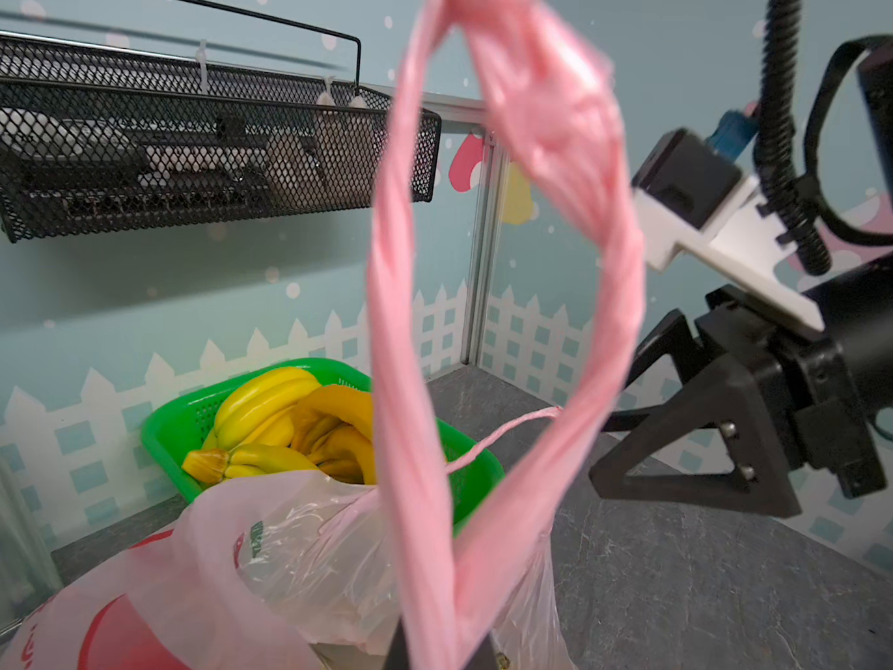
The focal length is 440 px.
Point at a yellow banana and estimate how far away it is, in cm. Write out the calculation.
Pixel: (261, 383)
Edge pixels: (216, 412), (303, 369)
Size in the image = √((303 - 216)² + (412 - 369)²) = 97 px
True size ≈ 11.5 cm
Depth = focal length × true size / size in the image = 440 × 11.5 / 97 = 52.2 cm
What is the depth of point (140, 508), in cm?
54.9
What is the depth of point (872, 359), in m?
0.163
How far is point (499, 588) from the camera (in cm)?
6.8
